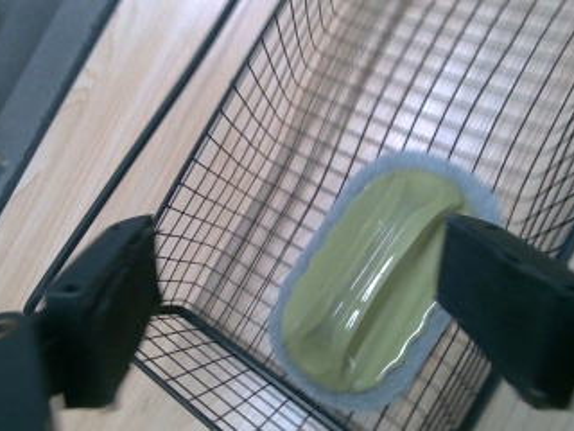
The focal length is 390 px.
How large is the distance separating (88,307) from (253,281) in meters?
0.180

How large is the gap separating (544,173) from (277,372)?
0.177 meters

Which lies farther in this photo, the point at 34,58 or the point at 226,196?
the point at 34,58

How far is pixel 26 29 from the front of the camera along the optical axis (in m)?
1.225

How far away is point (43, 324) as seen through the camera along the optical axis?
0.200ft

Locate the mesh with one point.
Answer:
(415,108)

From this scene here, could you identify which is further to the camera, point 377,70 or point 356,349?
point 377,70

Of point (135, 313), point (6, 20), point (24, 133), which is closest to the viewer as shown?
point (135, 313)

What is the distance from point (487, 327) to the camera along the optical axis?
0.087 m

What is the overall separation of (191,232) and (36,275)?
142 millimetres

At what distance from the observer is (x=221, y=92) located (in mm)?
275

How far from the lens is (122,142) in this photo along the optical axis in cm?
29.1

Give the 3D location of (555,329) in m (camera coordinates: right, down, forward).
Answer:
(0.046, 0.020, 0.070)

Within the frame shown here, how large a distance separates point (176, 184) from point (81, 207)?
159 mm

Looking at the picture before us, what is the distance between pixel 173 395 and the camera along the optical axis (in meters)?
0.150

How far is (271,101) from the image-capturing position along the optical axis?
0.260 meters

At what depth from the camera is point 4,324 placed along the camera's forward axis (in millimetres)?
59

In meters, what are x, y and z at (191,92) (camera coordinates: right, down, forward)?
(-0.071, -0.091, 0.283)
